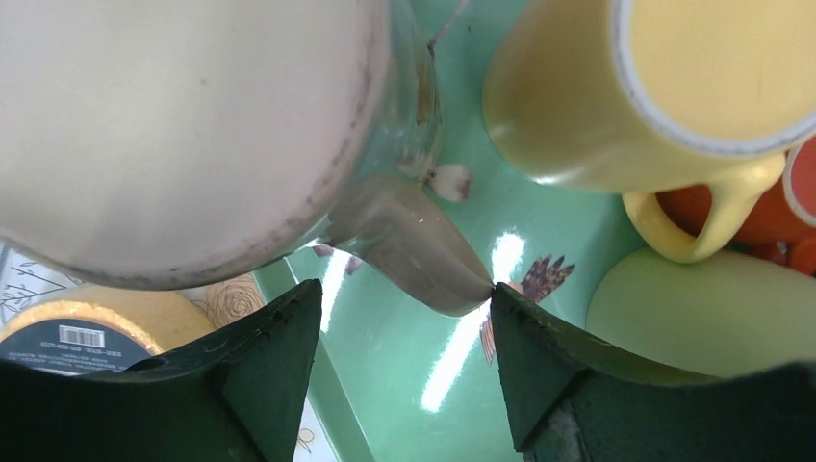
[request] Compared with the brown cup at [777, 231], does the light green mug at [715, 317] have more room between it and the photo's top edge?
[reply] yes
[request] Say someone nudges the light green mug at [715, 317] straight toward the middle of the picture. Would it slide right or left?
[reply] left
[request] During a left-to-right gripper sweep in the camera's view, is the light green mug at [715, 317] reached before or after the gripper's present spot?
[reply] after
